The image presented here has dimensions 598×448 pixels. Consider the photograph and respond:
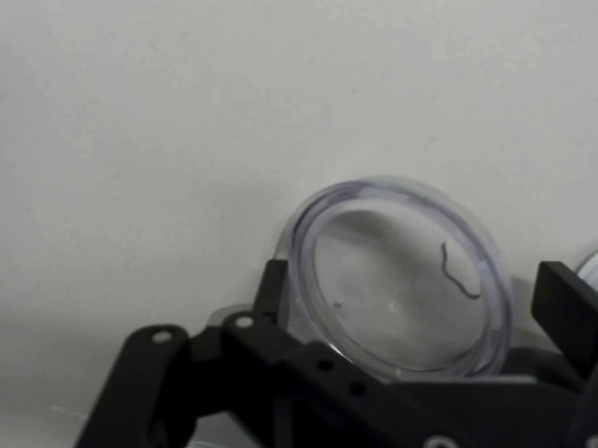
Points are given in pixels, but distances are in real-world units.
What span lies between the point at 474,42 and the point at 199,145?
9.9 cm

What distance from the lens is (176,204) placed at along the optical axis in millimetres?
166

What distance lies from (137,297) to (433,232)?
0.113 m

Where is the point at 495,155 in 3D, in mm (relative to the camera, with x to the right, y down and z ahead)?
(70, -24, 159)

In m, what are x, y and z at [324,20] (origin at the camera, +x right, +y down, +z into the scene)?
(0.009, -0.066, 0.149)

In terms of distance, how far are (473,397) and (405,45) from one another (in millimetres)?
112

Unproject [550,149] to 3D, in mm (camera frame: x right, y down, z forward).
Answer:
(89, -27, 158)

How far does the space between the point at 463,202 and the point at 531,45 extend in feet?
0.186

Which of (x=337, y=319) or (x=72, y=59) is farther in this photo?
(x=337, y=319)

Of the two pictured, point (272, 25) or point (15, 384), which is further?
point (15, 384)

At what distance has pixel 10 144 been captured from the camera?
6.37 inches

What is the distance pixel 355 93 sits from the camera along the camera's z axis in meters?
0.155

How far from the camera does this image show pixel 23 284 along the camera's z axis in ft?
0.573

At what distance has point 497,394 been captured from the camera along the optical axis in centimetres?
8.9

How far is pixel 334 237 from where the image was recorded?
168mm

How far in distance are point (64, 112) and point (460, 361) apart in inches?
6.58

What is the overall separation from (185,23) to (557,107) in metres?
0.128

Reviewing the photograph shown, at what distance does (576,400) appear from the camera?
85 millimetres

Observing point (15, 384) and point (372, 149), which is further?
point (15, 384)

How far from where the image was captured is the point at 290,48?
15.2cm

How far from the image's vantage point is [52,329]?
0.179m
